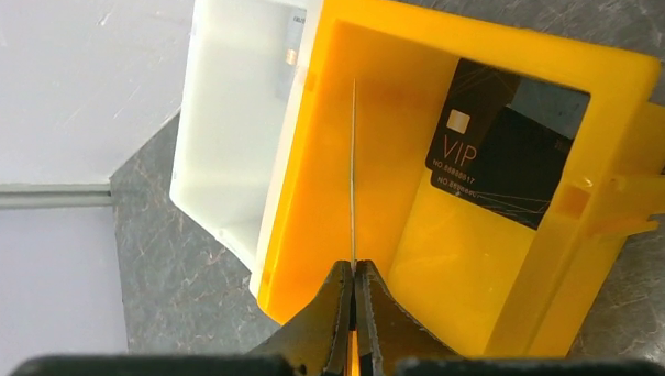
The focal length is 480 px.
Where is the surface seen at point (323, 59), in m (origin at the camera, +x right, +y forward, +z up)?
(-0.003, 0.182, 0.048)

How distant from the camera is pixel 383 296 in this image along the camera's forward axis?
0.354ft

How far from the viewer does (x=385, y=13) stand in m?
0.160

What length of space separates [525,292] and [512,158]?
8.9 centimetres

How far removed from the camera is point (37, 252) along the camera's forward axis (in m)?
0.698

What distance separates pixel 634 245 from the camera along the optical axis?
0.169 meters

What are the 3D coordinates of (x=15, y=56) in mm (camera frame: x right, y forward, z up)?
(-228, 361, 94)

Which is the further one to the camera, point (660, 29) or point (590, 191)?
point (660, 29)

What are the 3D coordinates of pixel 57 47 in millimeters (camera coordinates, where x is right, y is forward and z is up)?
(-196, 357, 100)

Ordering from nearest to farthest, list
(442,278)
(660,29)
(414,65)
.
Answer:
1. (660,29)
2. (414,65)
3. (442,278)

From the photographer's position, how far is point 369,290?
0.111m

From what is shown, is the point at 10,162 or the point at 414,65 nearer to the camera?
the point at 414,65

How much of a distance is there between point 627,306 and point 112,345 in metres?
0.736

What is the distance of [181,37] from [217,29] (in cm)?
10.9

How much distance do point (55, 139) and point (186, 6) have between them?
0.958 ft

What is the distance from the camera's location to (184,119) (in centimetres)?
29.0

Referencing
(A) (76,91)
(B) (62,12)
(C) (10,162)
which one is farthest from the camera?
(C) (10,162)

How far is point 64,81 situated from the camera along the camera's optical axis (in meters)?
0.409

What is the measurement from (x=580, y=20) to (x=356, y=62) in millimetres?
90

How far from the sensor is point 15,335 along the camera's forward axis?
65.7 centimetres

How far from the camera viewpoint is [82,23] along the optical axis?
334mm

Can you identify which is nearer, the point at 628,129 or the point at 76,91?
the point at 628,129

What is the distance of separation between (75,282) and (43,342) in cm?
9.2
